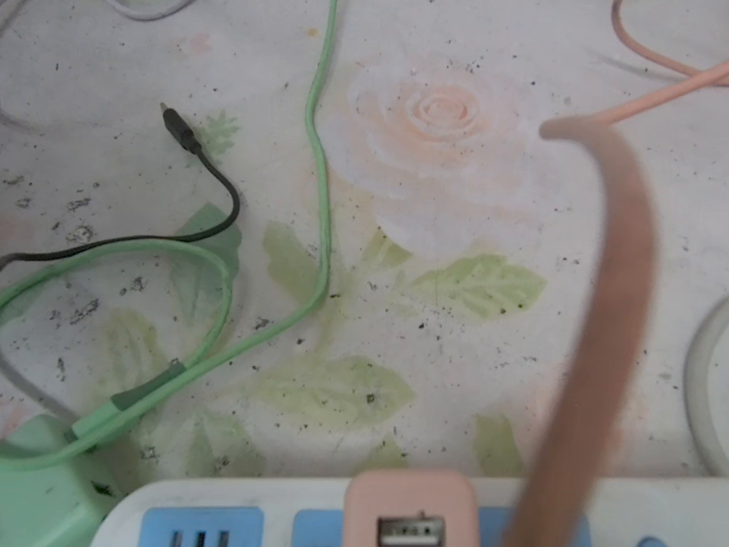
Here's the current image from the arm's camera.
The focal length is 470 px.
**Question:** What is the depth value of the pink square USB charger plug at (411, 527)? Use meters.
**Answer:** The pink square USB charger plug at (411, 527) sits about 0.081 meters away.

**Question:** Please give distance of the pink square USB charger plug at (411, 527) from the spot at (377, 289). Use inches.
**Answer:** Just about 4.6 inches.

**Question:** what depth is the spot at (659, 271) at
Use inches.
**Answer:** The spot at (659, 271) sits about 7.3 inches away.

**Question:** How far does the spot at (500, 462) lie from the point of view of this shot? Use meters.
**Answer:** 0.154 meters or so.

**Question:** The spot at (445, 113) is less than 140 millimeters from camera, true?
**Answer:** nope

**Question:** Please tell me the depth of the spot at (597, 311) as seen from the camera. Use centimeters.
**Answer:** Roughly 17.6 centimeters.

